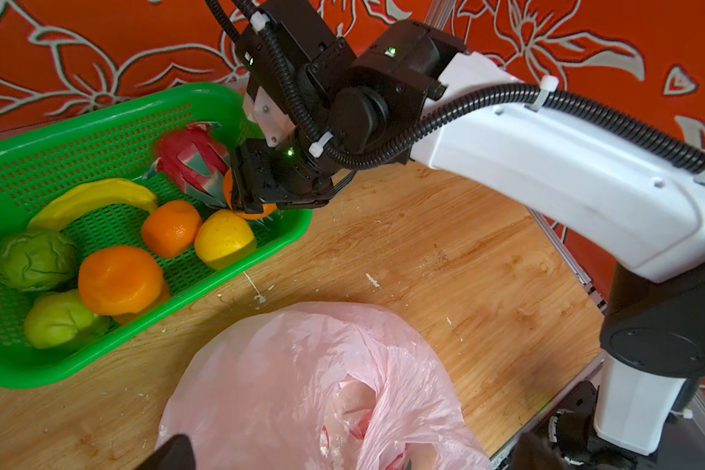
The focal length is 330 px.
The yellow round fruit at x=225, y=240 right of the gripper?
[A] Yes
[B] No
[B] No
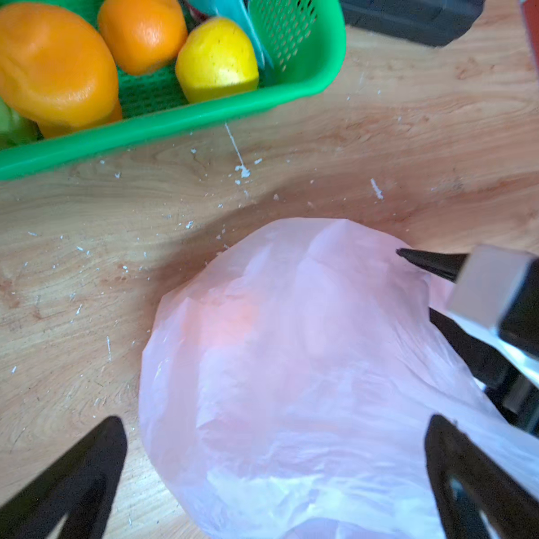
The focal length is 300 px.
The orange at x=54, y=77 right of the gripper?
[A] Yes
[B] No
[B] No
